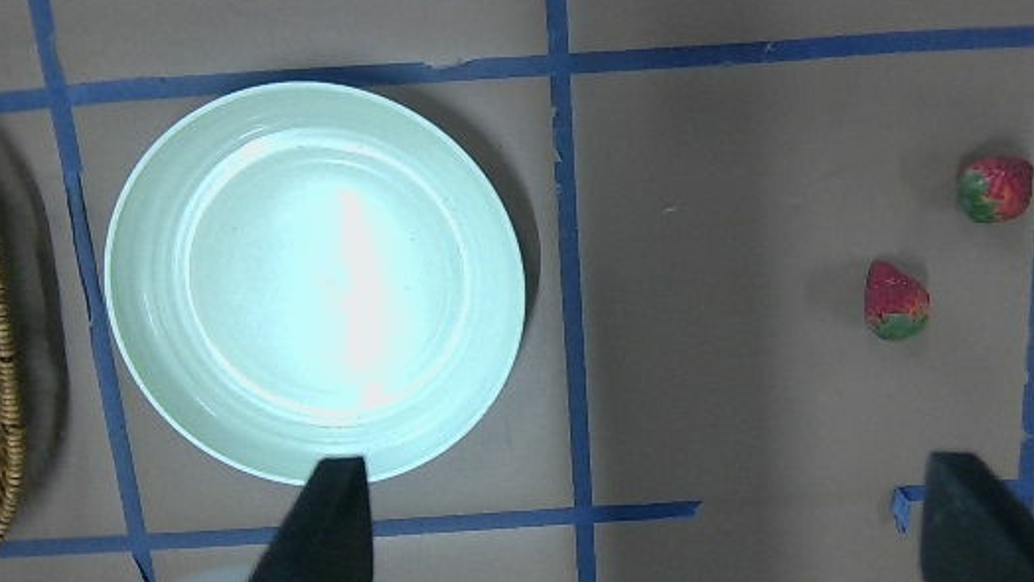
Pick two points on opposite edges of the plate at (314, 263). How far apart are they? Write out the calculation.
Physical size: about 19.8 cm
Opposite edges: (105, 283), (523, 283)
Apparent size = 523 - 105 = 418 px
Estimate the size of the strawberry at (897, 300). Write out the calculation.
Physical size: about 3.4 cm
Opposite edges: (897, 269), (897, 338)
Apparent size = 338 - 269 = 69 px
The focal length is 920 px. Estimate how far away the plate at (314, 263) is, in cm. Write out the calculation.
Distance = focal length * physical size / apparent size = 920 * 19.8 / 418 = 43.6 cm
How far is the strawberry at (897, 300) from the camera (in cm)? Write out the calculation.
Distance = focal length * physical size / apparent size = 920 * 3.4 / 69 = 45.3 cm
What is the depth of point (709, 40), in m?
0.44
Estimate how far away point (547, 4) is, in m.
0.43
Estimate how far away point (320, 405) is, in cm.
46.6
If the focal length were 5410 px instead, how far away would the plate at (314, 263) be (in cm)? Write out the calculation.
Distance = focal length * physical size / apparent size = 5410 * 19.8 / 418 = 256.3 cm
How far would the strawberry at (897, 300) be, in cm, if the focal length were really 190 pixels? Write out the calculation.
Distance = focal length * physical size / apparent size = 190 * 3.4 / 69 = 9.4 cm
